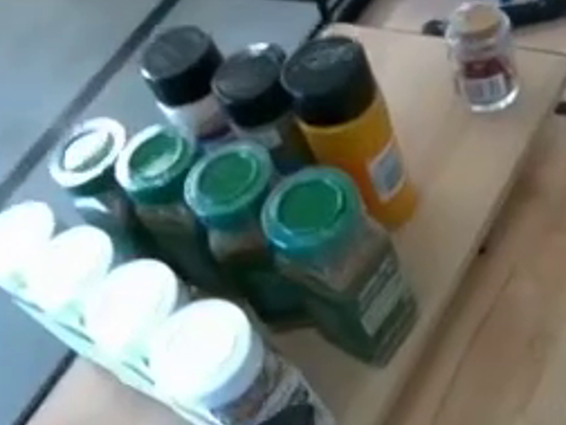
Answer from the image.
Q: Of right or left, which half of the picture contains the black lid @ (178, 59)?
A: left
Q: Which is horizontally closer to the image's right edge, the black lid or the jar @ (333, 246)?
A: the jar
Q: Trimming the picture strip by strip from its top, does the black lid survive longer than the jar?
A: no
